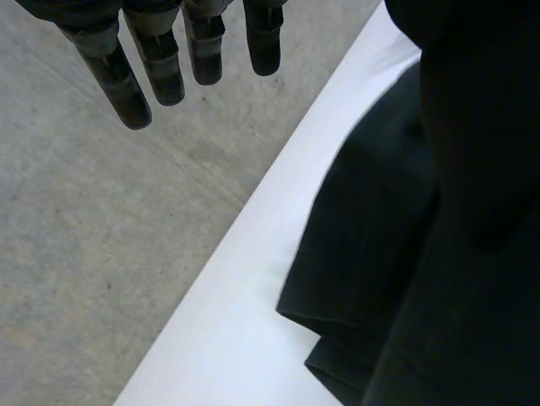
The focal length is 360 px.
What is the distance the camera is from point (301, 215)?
1.254ft

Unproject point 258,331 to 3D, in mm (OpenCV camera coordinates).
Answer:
(-10, 112, 307)

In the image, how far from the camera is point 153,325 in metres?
0.518

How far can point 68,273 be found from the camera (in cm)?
47.4

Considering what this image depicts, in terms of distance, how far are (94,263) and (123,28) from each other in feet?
1.106

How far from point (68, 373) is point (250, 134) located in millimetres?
435

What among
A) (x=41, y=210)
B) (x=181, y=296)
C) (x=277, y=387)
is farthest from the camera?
(x=181, y=296)

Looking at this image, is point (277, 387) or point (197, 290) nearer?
point (277, 387)

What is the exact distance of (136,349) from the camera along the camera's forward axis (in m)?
0.507

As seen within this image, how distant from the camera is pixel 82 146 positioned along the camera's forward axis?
1.599 feet

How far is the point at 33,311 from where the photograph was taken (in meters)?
0.457

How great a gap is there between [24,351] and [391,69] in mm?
586

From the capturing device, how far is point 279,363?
0.844ft

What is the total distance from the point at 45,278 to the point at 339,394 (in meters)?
0.426

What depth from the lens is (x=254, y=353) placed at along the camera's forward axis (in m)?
0.291

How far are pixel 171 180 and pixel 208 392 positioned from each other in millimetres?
318

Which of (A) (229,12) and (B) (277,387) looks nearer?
(B) (277,387)

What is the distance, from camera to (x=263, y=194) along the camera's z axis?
1.764ft

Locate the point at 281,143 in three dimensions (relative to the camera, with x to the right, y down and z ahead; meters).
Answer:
(0.020, -0.103, 0.616)

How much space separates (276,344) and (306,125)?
0.402 meters

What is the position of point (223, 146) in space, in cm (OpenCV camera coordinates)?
(-7.4, -9.1, 57.3)

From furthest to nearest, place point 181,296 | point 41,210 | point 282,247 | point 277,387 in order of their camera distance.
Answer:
point 181,296 → point 41,210 → point 282,247 → point 277,387
